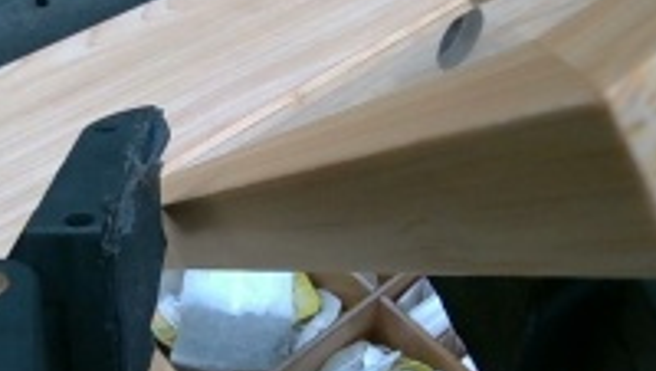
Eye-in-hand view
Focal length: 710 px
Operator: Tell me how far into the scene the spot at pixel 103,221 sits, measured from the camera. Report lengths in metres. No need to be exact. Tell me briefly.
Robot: The depth of the spot at pixel 103,221 is 0.08 metres.
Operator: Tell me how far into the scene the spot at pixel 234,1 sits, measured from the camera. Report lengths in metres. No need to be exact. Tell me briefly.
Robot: The depth of the spot at pixel 234,1 is 0.48 metres.
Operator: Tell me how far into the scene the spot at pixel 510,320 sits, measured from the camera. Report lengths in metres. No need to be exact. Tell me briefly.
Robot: The depth of the spot at pixel 510,320 is 0.09 metres.
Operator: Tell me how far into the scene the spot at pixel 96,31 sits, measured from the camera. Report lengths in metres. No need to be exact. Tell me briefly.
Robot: The depth of the spot at pixel 96,31 is 0.45 metres.
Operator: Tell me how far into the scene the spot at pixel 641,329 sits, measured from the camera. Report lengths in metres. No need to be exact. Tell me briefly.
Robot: The depth of the spot at pixel 641,329 is 0.08 metres.
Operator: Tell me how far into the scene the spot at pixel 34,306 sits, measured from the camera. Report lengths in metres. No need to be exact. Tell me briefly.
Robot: The depth of the spot at pixel 34,306 is 0.07 metres.
